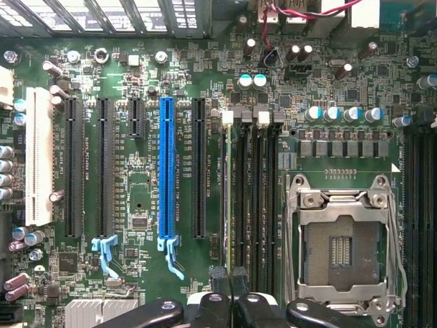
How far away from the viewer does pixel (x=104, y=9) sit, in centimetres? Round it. 16 centimetres
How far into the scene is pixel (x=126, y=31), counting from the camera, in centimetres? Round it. 18 centimetres
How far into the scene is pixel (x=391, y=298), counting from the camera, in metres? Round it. 0.19 metres
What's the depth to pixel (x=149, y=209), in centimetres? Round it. 19 centimetres
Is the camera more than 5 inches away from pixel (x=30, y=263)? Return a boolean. True
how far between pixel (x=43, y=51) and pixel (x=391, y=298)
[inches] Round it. 11 inches
